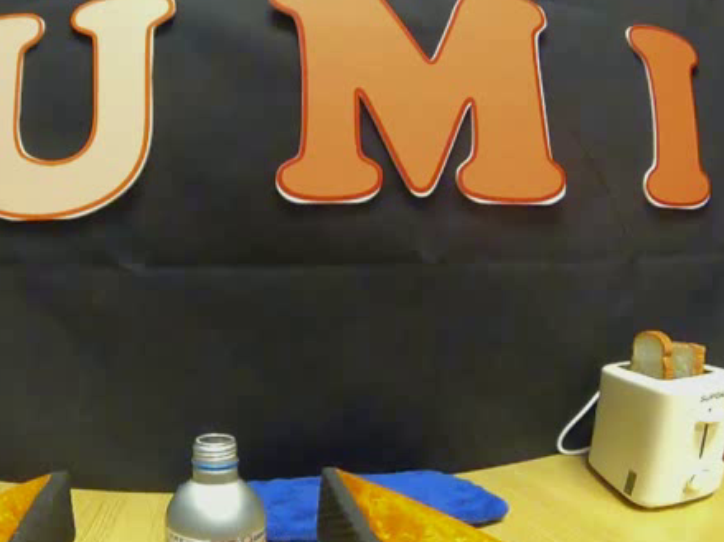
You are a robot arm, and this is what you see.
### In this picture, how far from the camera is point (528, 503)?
47.9 cm

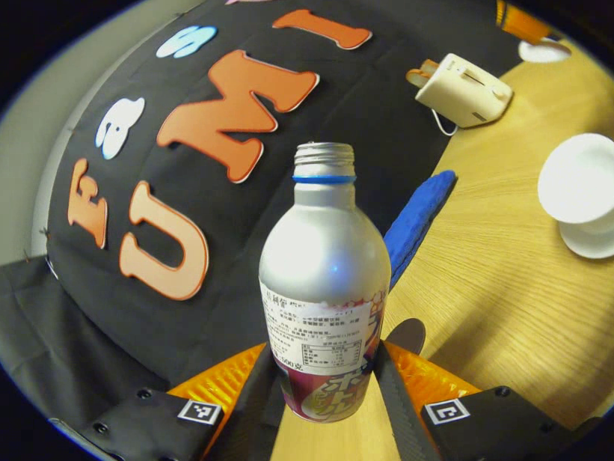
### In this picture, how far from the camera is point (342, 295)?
8.0 cm

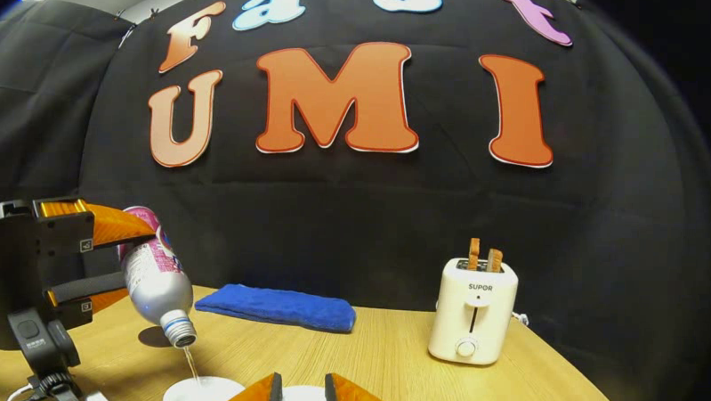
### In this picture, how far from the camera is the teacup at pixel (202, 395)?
16.3 cm

